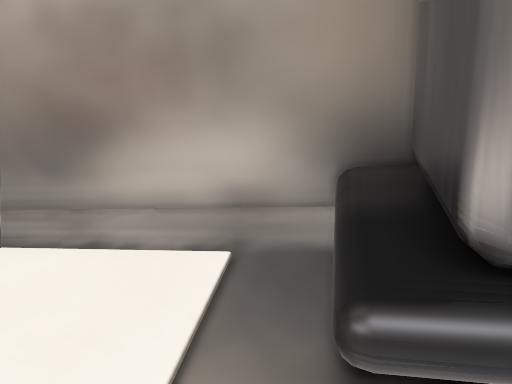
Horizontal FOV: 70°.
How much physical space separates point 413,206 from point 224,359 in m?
0.159

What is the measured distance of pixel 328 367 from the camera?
18.8 centimetres

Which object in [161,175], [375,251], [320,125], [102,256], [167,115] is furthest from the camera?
[161,175]

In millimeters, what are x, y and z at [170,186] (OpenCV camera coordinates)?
(-90, -6, 385)

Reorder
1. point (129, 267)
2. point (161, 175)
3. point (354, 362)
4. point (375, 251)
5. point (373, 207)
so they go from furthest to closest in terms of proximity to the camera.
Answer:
point (161, 175), point (129, 267), point (373, 207), point (375, 251), point (354, 362)

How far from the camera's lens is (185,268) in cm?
27.6

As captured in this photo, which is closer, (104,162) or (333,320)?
(333,320)

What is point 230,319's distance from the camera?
0.229 meters

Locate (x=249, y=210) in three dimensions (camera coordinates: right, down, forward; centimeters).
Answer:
(-0.7, 1.9, 36.9)

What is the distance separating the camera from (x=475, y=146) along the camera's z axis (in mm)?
157

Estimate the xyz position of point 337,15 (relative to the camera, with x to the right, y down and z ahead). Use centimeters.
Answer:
(6.4, -13.9, 28.9)

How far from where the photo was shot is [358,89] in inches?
12.14

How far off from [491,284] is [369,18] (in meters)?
0.212

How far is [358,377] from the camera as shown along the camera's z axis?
181 millimetres

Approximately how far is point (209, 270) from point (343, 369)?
11.9cm

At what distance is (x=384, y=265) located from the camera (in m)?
0.196

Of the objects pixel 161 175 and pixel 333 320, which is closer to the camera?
pixel 333 320

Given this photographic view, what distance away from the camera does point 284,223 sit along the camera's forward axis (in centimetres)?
33.6

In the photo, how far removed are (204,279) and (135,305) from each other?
0.048m

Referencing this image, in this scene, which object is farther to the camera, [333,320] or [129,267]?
[129,267]

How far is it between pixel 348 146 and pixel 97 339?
0.245 m

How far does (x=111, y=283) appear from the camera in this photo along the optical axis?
0.269 m

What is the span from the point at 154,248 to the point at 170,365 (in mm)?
141
